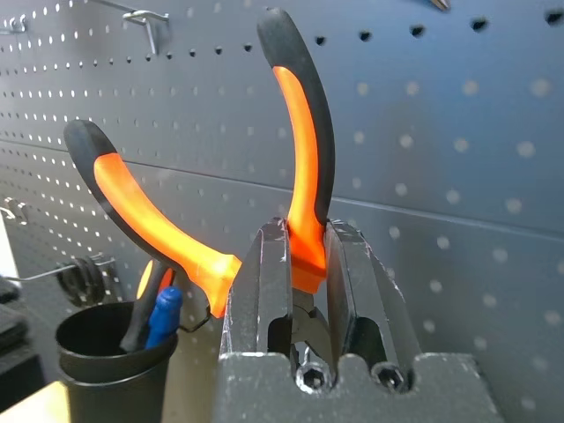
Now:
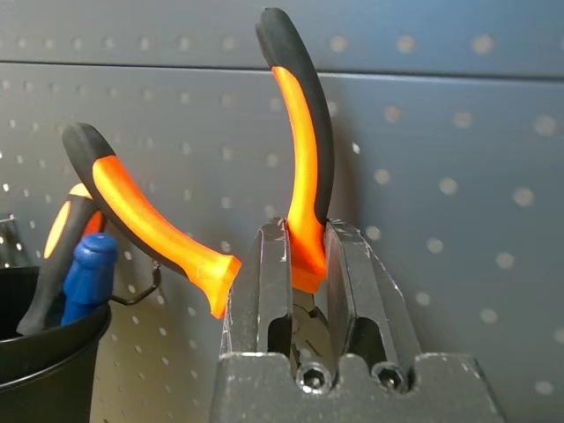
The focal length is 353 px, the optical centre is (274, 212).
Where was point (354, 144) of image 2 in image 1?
hidden
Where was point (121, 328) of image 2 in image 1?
[184, 345]
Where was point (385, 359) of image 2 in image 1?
on the gripper
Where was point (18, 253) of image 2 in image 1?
[115, 284]
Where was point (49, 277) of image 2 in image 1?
[140, 311]
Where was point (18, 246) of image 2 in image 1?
[116, 279]
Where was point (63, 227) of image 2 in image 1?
[148, 279]
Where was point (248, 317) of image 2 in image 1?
on the gripper
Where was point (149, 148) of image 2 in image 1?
[204, 225]
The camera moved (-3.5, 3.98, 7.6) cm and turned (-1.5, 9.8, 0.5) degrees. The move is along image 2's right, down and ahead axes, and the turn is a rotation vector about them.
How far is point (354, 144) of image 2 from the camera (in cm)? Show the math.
Same point in image 1: hidden, so can't triangulate
Estimated depth ≈ 14.2 cm
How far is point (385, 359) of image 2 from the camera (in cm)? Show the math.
Same point in image 1: it moves with the camera, so can't triangulate
Estimated depth ≈ 6.9 cm
